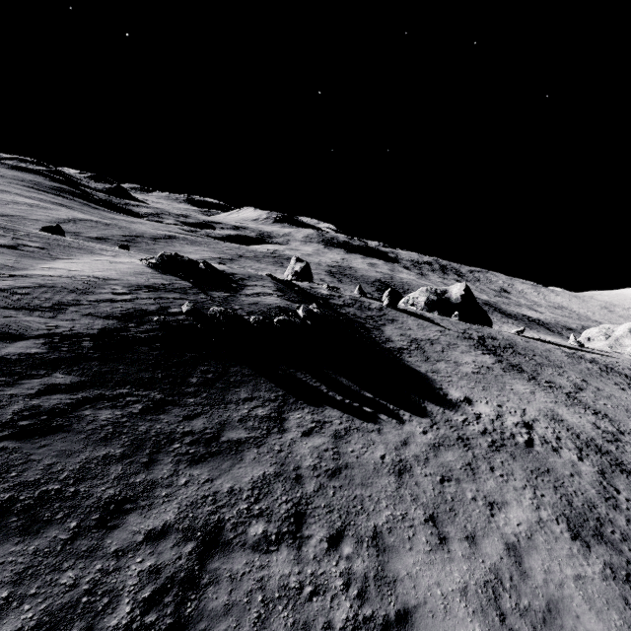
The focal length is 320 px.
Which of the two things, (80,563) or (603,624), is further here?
(603,624)

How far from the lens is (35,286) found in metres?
15.1

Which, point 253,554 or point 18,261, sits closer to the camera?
point 253,554

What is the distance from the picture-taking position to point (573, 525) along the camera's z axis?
10398 mm

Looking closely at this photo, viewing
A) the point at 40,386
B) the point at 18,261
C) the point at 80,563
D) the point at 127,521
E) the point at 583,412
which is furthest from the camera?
the point at 583,412

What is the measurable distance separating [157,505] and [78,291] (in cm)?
1333

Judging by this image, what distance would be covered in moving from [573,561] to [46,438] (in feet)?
48.0

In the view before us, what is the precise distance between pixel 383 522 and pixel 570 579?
16.8ft

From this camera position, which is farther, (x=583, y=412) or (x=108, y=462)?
(x=583, y=412)

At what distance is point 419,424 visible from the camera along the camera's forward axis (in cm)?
1445

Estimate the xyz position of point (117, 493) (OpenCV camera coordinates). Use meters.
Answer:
(-4.52, 4.07, 7.22)

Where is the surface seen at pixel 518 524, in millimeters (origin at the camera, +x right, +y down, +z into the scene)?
(6362, 6547, 9906)

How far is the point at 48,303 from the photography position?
563 inches

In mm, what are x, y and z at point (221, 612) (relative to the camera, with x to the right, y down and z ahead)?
(-1708, 5392, 5723)

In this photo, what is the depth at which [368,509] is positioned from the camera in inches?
354

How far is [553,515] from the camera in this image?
10.7m

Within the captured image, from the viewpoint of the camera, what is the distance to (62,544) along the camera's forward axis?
5.90 m

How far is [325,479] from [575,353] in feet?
155

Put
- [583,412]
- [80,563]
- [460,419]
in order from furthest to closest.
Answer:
1. [583,412]
2. [460,419]
3. [80,563]

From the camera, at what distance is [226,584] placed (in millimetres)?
6191

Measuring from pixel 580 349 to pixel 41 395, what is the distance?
2484 inches

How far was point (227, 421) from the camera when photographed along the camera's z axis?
35.9 feet

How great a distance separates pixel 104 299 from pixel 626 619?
21.8m
